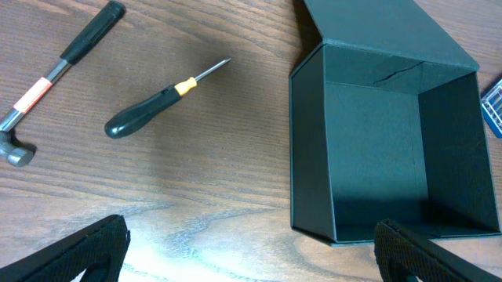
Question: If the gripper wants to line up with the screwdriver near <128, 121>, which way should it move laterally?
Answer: left

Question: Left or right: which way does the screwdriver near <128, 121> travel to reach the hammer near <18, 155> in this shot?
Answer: left

